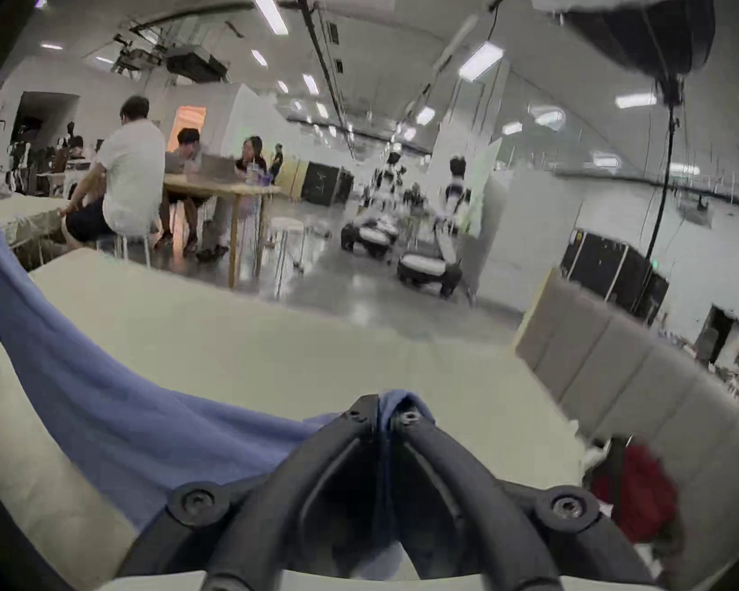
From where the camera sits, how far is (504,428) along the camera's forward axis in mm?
507

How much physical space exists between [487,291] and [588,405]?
2.421m

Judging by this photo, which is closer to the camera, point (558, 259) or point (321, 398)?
point (321, 398)

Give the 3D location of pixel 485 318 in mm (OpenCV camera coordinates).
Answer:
(1204, 245, 2492)

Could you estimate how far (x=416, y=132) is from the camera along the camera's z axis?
246.13 inches

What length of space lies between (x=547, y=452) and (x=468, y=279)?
9.214ft

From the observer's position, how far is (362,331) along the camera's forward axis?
31.59 inches

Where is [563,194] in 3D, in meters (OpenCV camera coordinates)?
(2.192, -1.143, 2.221)

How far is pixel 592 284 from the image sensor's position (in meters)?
2.776

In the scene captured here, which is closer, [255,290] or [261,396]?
[261,396]

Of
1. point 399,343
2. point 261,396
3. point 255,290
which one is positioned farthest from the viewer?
point 255,290

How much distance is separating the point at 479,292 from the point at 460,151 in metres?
3.688

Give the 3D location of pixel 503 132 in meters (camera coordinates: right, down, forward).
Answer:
(3.596, -4.474, 5.468)

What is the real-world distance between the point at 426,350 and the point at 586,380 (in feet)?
1.656

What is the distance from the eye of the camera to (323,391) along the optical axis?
20.64 inches

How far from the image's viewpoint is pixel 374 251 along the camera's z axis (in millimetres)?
3429

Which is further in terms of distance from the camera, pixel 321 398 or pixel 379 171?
pixel 379 171

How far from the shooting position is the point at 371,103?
244.11 inches

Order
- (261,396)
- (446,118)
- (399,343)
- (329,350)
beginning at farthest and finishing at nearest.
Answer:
(446,118) → (399,343) → (329,350) → (261,396)

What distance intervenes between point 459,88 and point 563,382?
20.183ft

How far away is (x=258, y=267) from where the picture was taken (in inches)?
84.17

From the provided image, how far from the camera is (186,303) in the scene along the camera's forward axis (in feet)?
2.143

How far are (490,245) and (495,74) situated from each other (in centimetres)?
478.1
